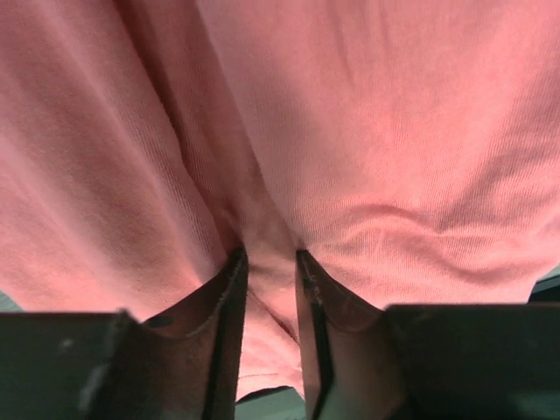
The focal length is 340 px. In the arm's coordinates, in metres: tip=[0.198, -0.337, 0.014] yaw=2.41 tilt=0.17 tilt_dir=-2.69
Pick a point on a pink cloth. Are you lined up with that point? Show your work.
Pink cloth: at (380, 136)
Going straight down, the gripper lands at: (273, 253)
Error right in the picture ≈ 0.034 m
Error up in the picture ≈ 0.059 m
Picture right, in the arm's axes = (cos(yaw), sin(yaw)) = (cos(2.41), sin(2.41)) = (-0.744, 0.668)
Picture up, in the arm's axes = (-sin(yaw), cos(yaw)) = (-0.668, -0.744)
Move = error right × picture right + error up × picture up = 0.034 × (-0.744, 0.668) + 0.059 × (-0.668, -0.744) = (-0.065, -0.021) m
New position = tip + move = (0.198, -0.337) + (-0.065, -0.021) = (0.133, -0.358) m
Length of the move = √((-0.065)² + (-0.021)²) = 0.068 m
Lined up (within 0.02 m)? 0.068 ≥ 0.02, so no
